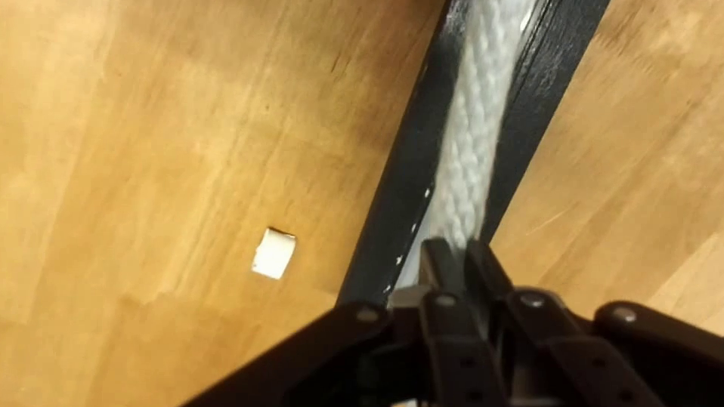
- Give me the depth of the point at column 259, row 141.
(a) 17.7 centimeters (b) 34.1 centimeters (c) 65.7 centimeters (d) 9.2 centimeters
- b
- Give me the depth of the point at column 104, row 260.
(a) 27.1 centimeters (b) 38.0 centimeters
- b
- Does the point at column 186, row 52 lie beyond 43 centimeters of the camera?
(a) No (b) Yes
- a
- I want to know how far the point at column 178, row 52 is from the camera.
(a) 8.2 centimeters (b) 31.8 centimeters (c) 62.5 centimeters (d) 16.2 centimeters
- b
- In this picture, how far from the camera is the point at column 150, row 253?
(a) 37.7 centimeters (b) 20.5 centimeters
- a
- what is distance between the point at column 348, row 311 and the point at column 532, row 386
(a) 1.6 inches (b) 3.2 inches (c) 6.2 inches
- a
